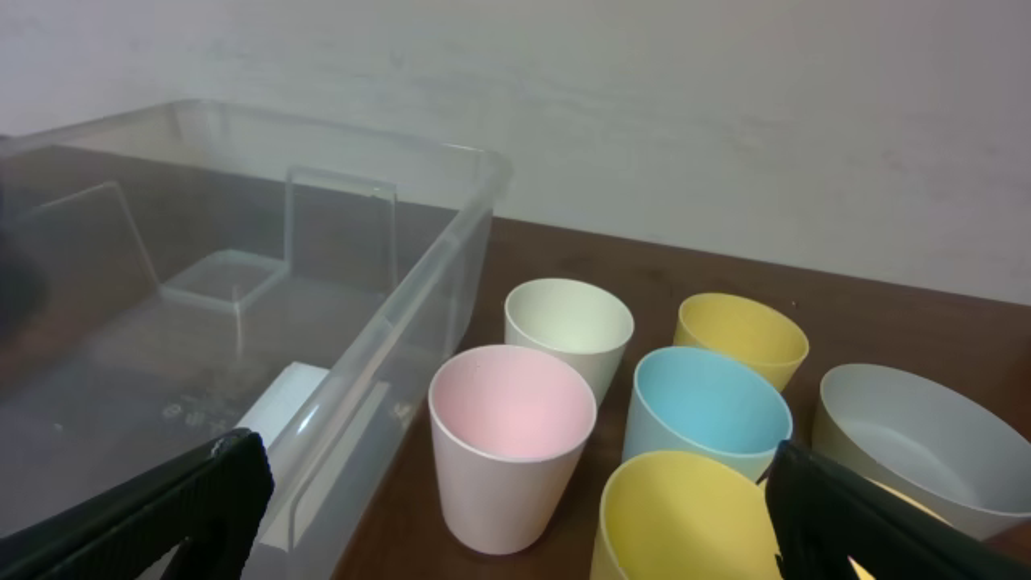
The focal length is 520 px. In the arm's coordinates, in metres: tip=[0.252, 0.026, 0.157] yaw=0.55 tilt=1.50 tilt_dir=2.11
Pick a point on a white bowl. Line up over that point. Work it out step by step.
White bowl: pixel (899, 427)
Going straight down, the gripper lands: below the picture
Gap right in the picture ≈ 0.286 m
Gap up in the picture ≈ 0.208 m
Picture right, in the arm's axes = (cos(yaw), sin(yaw)) = (cos(0.55), sin(0.55)) = (0.853, 0.523)
Picture up, in the arm's axes = (-sin(yaw), cos(yaw)) = (-0.523, 0.853)
Move = gap right · picture right + gap up · picture up = 0.286 · (0.853, 0.523) + 0.208 · (-0.523, 0.853) = (0.135, 0.327) m
Goal = tip + move = (0.252, 0.026) + (0.135, 0.327) = (0.387, 0.353) m
Distance to move = √(0.135² + 0.327²) = 0.354 m
Lined up before moving (within 0.02 m)? 0.354 ≥ 0.02, so no
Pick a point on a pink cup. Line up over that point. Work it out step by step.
Pink cup: pixel (513, 410)
Going straight down, the gripper lands: below the picture
Gap right in the picture ≈ 0.008 m
Gap up in the picture ≈ 0.150 m
Picture right, in the arm's axes = (cos(yaw), sin(yaw)) = (cos(0.55), sin(0.55)) = (0.853, 0.523)
Picture up, in the arm's axes = (-sin(yaw), cos(yaw)) = (-0.523, 0.853)
Move = gap right · picture right + gap up · picture up = 0.008 · (0.853, 0.523) + 0.150 · (-0.523, 0.853) = (-0.072, 0.132) m
Goal = tip + move = (0.252, 0.026) + (-0.072, 0.132) = (0.180, 0.158) m
Distance to move = √((-0.072)² + 0.132²) = 0.150 m
Lined up before moving (within 0.02 m)? 0.150 ≥ 0.02, so no
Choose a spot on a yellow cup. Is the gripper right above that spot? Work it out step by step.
Yellow cup: pixel (728, 324)
Going straight down, the gripper lands: below the picture
Gap right in the picture ≈ 0.153 m
Gap up in the picture ≈ 0.231 m
Picture right, in the arm's axes = (cos(yaw), sin(yaw)) = (cos(0.55), sin(0.55)) = (0.853, 0.523)
Picture up, in the arm's axes = (-sin(yaw), cos(yaw)) = (-0.523, 0.853)
Move = gap right · picture right + gap up · picture up = 0.153 · (0.853, 0.523) + 0.231 · (-0.523, 0.853) = (0.010, 0.277) m
Goal = tip + move = (0.252, 0.026) + (0.010, 0.277) = (0.262, 0.303) m
Distance to move = √(0.010² + 0.277²) = 0.277 m
Lined up (within 0.02 m)? 0.277 ≥ 0.02, so no
